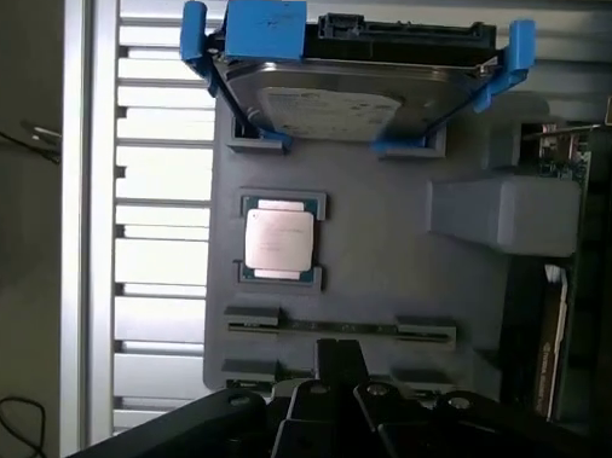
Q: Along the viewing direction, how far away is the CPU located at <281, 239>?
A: 29.9 cm.
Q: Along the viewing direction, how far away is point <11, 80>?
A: 113.7 cm.
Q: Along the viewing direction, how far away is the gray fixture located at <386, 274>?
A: 31.4 cm.
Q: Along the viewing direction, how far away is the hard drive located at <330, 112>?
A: 22.3 cm.
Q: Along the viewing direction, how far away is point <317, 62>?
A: 16.1 cm.
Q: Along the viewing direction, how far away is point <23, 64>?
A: 113.4 cm.
